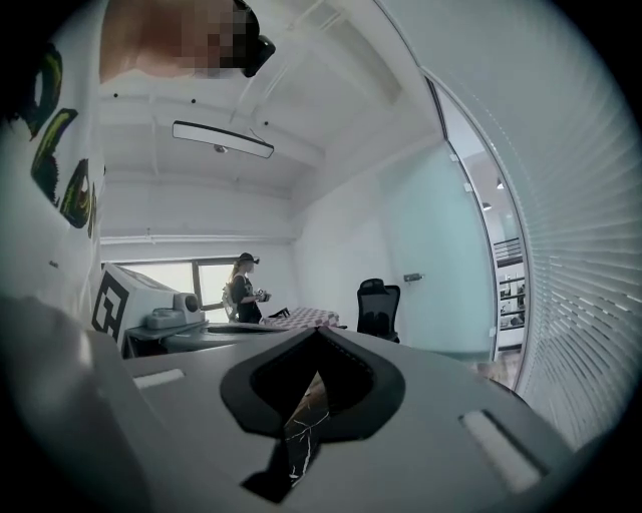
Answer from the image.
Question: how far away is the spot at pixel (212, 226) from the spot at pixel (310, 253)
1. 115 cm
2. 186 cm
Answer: 2

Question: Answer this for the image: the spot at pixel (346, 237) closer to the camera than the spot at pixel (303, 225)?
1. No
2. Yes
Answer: 2

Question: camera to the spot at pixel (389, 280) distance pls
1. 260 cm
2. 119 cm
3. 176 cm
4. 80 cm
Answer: 3

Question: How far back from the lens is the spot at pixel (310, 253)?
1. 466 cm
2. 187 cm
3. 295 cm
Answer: 3

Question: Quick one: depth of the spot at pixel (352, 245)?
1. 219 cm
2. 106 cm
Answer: 1

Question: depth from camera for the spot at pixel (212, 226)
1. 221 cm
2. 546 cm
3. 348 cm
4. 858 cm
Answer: 1

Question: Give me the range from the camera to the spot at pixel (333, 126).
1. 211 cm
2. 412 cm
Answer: 1

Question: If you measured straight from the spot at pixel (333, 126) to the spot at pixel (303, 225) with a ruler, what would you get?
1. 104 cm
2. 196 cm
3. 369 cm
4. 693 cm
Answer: 2

